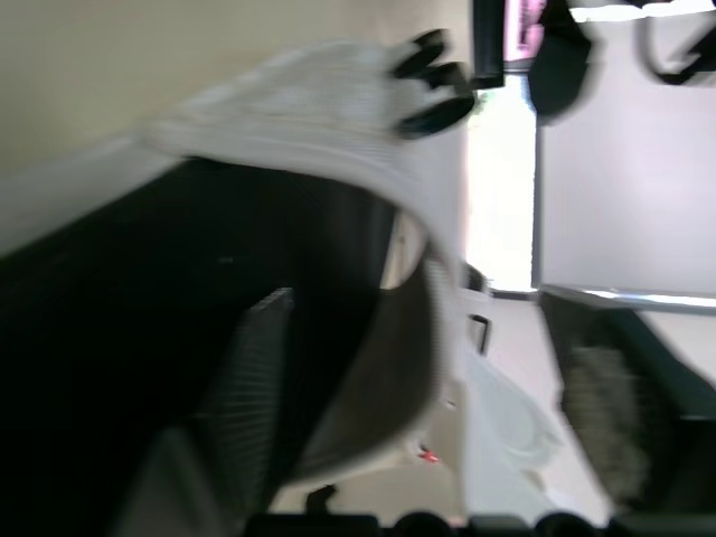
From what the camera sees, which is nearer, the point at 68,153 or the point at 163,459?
the point at 163,459

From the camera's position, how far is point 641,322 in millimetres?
75

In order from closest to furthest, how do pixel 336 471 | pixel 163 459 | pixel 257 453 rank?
1. pixel 163 459
2. pixel 257 453
3. pixel 336 471

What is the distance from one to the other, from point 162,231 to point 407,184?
5.7cm

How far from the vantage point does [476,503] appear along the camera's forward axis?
0.179m

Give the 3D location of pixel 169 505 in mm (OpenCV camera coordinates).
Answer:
(-27, 33, 62)

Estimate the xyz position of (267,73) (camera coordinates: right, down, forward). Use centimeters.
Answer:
(-3.0, -6.5, 14.3)

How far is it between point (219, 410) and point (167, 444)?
1.1 cm

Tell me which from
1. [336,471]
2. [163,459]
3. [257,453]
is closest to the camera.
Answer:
[163,459]

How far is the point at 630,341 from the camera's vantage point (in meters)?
0.070

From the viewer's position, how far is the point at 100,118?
0.321 ft

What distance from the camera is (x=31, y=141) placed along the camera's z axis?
0.278 feet

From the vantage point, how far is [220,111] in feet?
0.370

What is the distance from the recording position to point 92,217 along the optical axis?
8.4cm

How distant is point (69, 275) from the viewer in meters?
0.075

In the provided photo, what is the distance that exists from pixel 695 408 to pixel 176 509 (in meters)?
0.076

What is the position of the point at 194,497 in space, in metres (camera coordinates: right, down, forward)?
(-0.025, 0.034, 0.066)

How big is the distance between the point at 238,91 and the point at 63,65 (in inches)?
1.86

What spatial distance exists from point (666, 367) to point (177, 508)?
0.251 ft

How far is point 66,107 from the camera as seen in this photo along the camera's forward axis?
0.091 meters

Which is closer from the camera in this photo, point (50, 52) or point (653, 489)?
point (653, 489)

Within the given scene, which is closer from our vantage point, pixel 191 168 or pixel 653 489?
pixel 653 489

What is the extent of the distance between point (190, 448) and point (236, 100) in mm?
93
